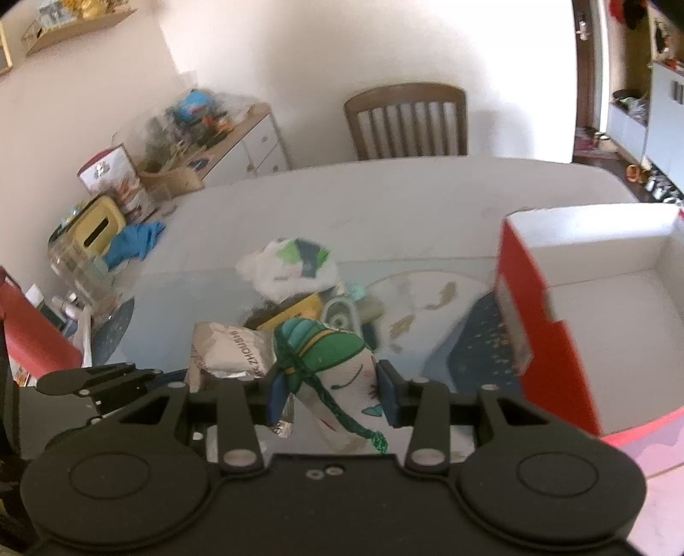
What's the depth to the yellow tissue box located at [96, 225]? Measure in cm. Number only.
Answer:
60.8
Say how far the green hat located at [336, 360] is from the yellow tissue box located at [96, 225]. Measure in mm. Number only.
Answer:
785
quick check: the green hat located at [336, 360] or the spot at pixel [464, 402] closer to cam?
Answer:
spot at pixel [464, 402]
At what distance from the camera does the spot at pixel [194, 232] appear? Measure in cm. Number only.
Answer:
60.8
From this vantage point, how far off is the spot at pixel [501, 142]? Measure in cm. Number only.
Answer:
109.6
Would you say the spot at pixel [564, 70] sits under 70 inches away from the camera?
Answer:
Yes.
